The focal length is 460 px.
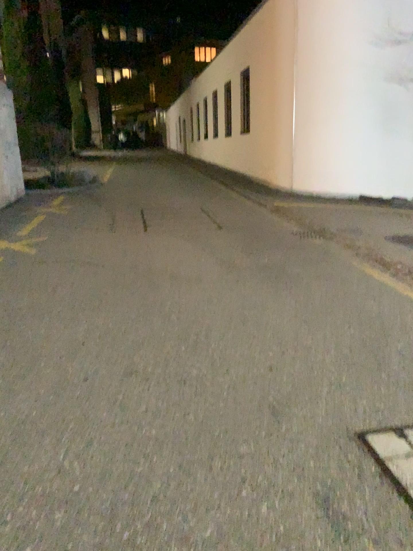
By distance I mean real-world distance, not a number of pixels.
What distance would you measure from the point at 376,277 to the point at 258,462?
303cm

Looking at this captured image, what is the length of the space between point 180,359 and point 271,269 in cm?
220

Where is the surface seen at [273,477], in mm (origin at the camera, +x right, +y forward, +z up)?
(278, 1892, -857)

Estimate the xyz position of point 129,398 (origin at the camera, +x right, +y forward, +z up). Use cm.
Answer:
(-41, 247, -69)

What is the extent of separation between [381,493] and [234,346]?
1400 millimetres

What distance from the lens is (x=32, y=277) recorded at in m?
4.60

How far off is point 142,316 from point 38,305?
3.06 ft

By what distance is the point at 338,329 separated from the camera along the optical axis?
333cm

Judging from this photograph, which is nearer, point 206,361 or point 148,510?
point 148,510

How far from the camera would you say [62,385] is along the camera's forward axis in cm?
261

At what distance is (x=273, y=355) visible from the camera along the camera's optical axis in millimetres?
2945

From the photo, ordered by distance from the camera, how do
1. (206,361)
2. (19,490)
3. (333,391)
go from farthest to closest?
(206,361) → (333,391) → (19,490)

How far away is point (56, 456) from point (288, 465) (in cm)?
102

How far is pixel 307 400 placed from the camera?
244cm

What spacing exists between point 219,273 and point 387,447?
2.86m

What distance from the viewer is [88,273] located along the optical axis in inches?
186

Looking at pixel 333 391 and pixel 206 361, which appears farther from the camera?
pixel 206 361

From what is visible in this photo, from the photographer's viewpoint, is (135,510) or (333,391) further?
(333,391)

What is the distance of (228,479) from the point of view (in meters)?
1.89

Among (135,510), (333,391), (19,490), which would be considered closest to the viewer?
(135,510)

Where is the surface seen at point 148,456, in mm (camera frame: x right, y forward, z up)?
(-253, 2031, -825)

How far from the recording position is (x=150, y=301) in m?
3.91

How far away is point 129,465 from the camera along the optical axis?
1.98 m
